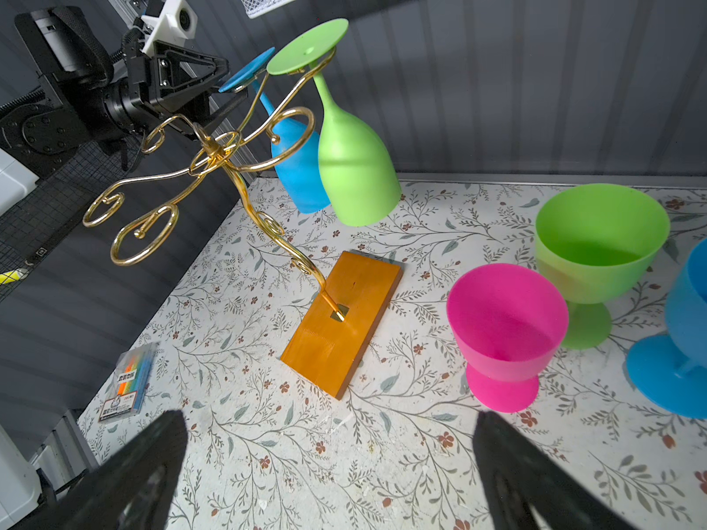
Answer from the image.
Q1. Would rotating the camera to the right push the pink goblet located at [506, 308] further from the centre of view?
A1. no

Q2. Scrolling through this picture from its upper end, which of the pink goblet located at [506, 308] or the green cup located at [603, 227] do you come across first?
A2. the green cup

Q3. If the green cup located at [603, 227] slid a bit rightward in the camera's view, would the room between it and the gripper become larger or smaller?
A3. larger

Q4. Relative to the pink goblet located at [506, 308], is the camera's pointing error a leftward one?
A4. yes

Q5. In a per-half count of items, which half's total, left or right, does the green cup located at [603, 227] not add to?
A5. left

